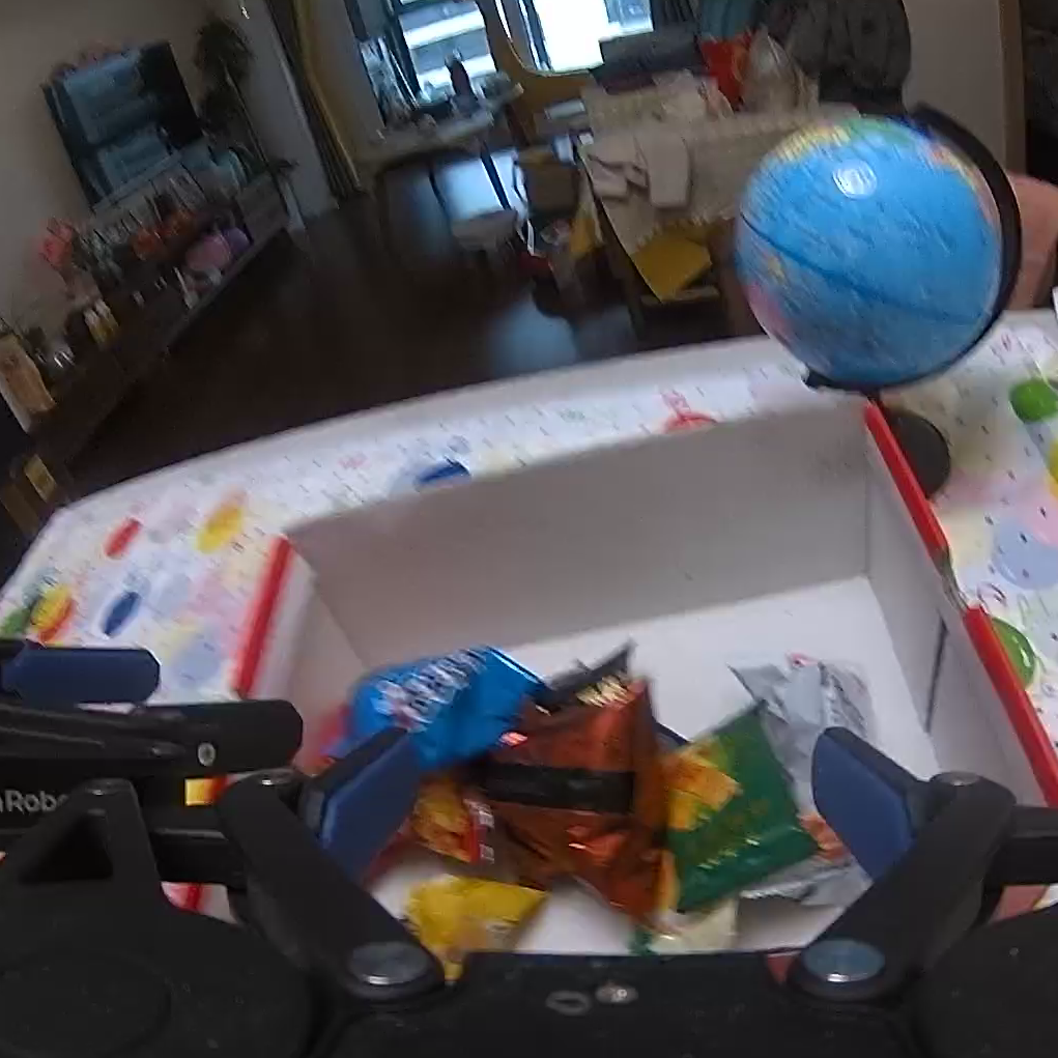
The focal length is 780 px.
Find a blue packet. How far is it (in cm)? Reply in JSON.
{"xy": [459, 703], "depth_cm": 27.3}
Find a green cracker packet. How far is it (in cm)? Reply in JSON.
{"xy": [736, 829], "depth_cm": 25.6}
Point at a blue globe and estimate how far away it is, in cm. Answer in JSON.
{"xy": [868, 253], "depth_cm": 31.0}
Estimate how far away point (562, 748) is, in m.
0.274
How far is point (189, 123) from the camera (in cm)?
333.4
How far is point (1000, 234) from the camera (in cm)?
32.7
